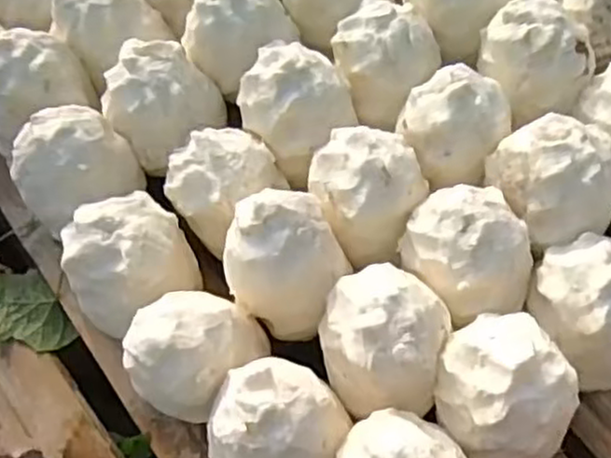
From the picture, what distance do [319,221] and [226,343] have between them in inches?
3.89

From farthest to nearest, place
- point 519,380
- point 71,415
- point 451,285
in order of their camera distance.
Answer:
point 71,415
point 451,285
point 519,380

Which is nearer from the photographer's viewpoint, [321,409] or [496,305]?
[321,409]

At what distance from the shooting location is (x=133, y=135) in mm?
549

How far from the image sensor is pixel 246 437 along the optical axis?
41.0 cm

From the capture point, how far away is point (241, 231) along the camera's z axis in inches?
18.40

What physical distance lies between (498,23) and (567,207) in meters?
0.15

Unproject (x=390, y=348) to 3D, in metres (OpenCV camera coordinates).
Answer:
(0.051, 0.072, 0.442)

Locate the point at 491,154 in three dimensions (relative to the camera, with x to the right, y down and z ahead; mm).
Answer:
(130, -52, 516)

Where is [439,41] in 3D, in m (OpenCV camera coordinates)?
(0.107, -0.149, 0.585)

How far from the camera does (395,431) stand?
430mm

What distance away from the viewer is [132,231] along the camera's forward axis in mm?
486

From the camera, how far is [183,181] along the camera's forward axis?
1.668 ft

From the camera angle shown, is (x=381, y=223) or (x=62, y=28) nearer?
(x=381, y=223)

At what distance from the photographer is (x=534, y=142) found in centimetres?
48.7

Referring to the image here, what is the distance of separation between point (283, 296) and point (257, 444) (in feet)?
0.34

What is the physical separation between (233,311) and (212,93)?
18.6 centimetres

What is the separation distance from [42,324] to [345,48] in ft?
1.04

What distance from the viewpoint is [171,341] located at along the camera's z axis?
43.5 centimetres

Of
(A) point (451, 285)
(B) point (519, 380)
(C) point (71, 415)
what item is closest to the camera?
(B) point (519, 380)

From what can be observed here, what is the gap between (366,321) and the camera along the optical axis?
44.7cm

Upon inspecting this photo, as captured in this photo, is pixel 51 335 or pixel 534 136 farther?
pixel 51 335

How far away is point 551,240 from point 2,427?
416 millimetres
